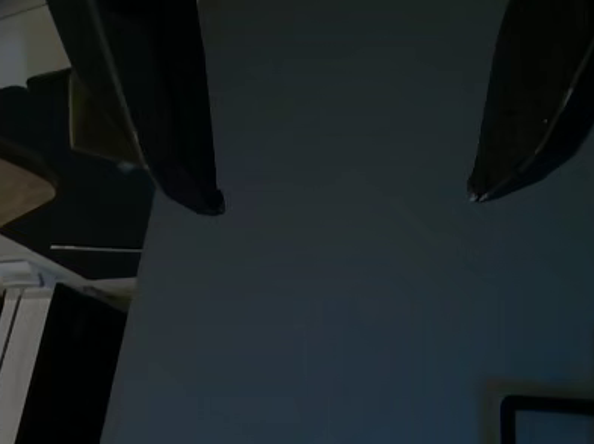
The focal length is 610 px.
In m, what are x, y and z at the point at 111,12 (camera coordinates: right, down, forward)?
(-0.020, -0.022, 0.068)

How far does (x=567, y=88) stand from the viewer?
0.262ft

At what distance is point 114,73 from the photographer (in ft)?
0.24

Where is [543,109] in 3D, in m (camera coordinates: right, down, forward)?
(0.034, -0.015, 0.086)

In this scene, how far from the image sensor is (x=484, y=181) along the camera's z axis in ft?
0.35

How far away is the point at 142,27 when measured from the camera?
0.07 metres

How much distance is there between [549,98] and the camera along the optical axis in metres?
0.08

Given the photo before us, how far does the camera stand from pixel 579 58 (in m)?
0.08

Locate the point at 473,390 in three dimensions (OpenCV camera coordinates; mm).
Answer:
(141, 135, 485)

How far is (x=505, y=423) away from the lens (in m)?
0.47

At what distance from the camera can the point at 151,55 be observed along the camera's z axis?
74mm

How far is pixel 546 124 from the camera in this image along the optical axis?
0.282 feet
